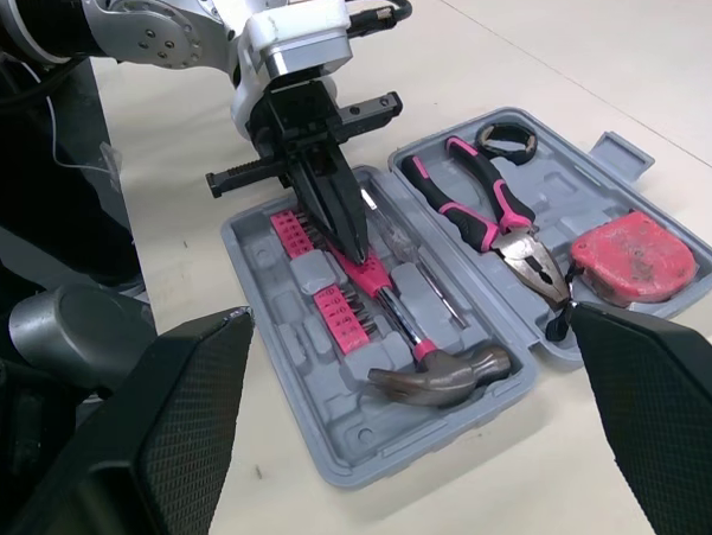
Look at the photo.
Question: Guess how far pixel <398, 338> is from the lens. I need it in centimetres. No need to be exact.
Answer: Its depth is about 25 cm.

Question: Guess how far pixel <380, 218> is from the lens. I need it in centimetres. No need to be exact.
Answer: Its depth is about 31 cm.

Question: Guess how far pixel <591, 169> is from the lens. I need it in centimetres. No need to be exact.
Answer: Its depth is about 31 cm.

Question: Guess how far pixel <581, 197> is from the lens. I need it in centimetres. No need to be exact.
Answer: Its depth is about 31 cm.

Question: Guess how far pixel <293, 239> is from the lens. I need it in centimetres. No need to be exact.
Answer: Its depth is about 31 cm.

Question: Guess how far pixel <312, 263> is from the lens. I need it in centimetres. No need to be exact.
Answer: Its depth is about 29 cm.

